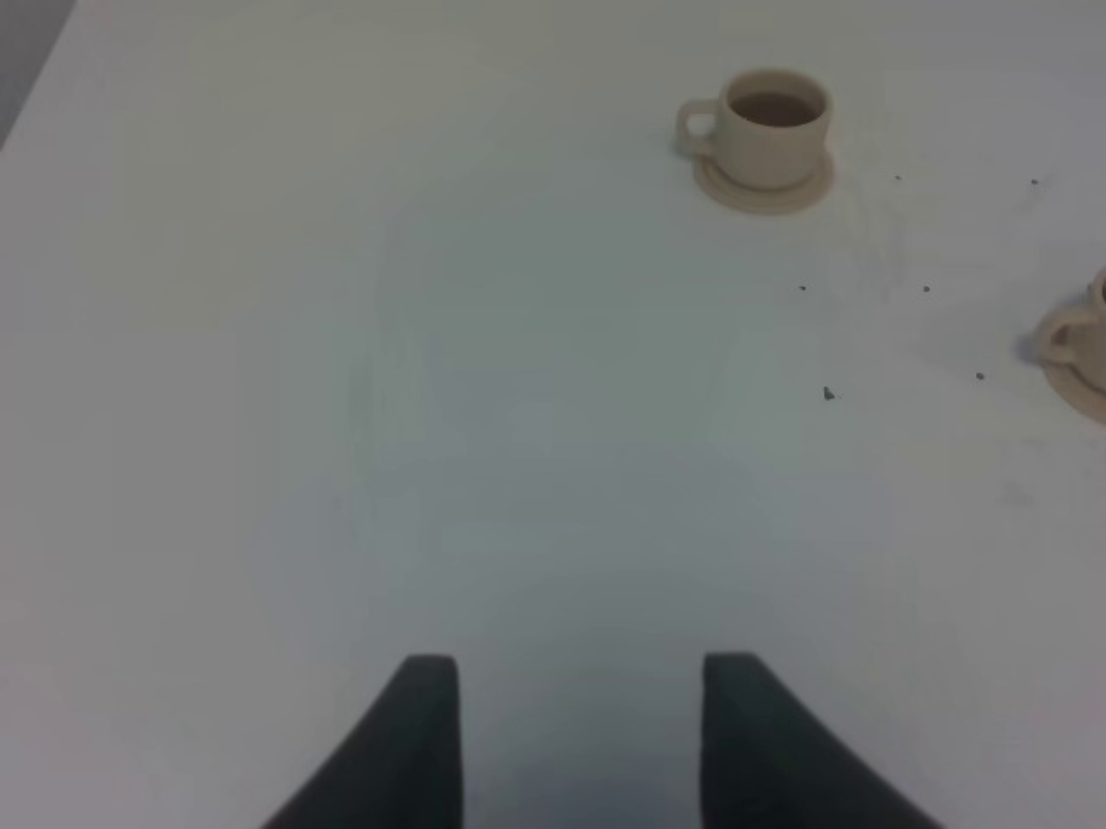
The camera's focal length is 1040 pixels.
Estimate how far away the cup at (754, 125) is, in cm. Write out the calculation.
Real size ~ 5.9 cm
Edge pixels: (754, 71), (754, 189)
Size in the image = 189 - 71 = 118 px
Depth = focal length * real size / size in the image = 1040 * 5.9 / 118 = 52.0 cm
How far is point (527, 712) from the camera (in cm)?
37.0
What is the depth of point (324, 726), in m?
0.368
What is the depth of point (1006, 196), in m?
0.545
